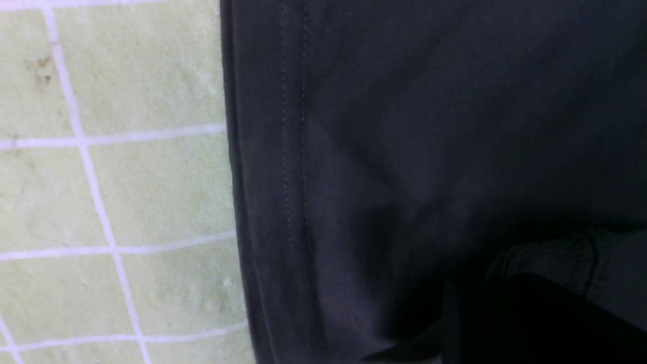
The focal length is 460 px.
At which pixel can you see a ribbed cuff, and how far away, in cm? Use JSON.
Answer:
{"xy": [556, 253], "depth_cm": 15.4}

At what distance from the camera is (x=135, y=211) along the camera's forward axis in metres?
0.16

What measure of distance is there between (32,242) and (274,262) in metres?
0.08

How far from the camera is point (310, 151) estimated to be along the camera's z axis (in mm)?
151

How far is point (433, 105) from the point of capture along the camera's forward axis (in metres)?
0.15

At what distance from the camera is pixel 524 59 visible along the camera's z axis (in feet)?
0.48

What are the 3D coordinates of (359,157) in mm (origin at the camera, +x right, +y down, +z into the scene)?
(11, -10, 154)

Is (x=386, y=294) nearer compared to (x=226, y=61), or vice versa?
(x=226, y=61)

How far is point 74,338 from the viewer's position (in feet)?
0.57

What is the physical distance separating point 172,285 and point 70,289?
0.04 m

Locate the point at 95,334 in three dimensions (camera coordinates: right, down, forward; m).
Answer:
(-0.088, 0.056, 0.175)

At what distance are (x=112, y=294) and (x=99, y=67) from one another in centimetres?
8.3

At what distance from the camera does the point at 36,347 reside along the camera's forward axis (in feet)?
0.57

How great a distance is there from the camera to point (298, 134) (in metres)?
0.15

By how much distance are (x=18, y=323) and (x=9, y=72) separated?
9.4 centimetres

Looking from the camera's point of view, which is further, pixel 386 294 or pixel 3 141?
pixel 386 294

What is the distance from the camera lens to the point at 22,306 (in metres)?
0.17
